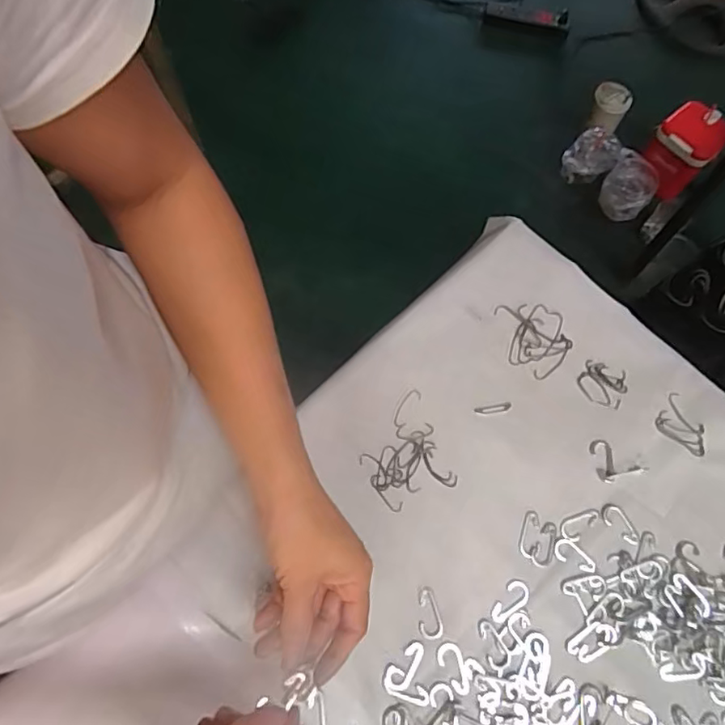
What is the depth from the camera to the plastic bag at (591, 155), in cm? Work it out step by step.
Edges: (567, 182), (614, 135)
Real size across the line of sight ≈ 18.1 cm
Size in pixels = √((614 − 567)² + (182 − 135)²) = 66 px
Focal length ≈ 560 px
Depth = focal length × real size ÷ size in pixels = 560 × 18.1 ÷ 66 = 153.6 cm
